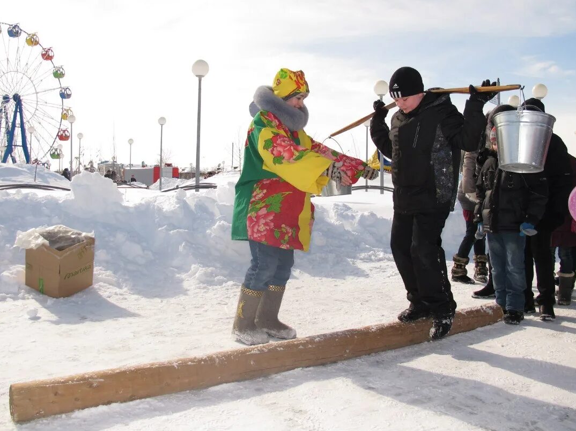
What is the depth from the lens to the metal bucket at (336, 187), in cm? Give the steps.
Edge pixels: (322, 189), (351, 187)
True size across the line of sight ≈ 17.8 cm
Size in the image = √((351 - 322)² + (189 - 187)²) = 29 px
Focal length ≈ 520 px
Depth = focal length × true size / size in the image = 520 × 17.8 / 29 = 319.2 cm
